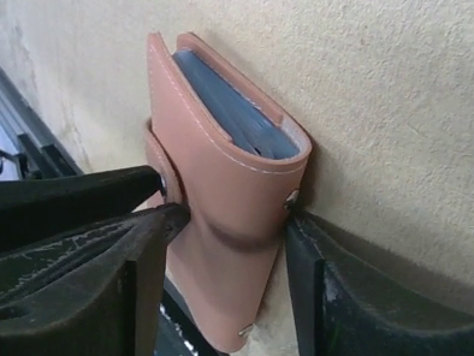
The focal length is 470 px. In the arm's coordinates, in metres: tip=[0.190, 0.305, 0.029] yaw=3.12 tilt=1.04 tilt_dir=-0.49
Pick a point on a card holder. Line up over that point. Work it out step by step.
Card holder: pixel (236, 172)
Spot straight below the gripper: (225, 222)
Offset right in the image ≈ 0.011 m
Offset up in the image ≈ 0.024 m
Image right, in the arm's axes = (cos(yaw), sin(yaw)) = (cos(3.12), sin(3.12)) = (-1.000, 0.022)
Image up, in the arm's axes = (-sin(yaw), cos(yaw)) = (-0.022, -1.000)
Move = offset right × image right + offset up × image up = 0.011 × (-1.000, 0.022) + 0.024 × (-0.022, -1.000) = (-0.012, -0.024) m
Goal = tip + move = (0.190, 0.305) + (-0.012, -0.024) = (0.178, 0.281) m
Length of the move = √((-0.012)² + (-0.024)²) = 0.027 m
Lined up before the move (within 0.02 m)? 0.027 ≥ 0.02, so no
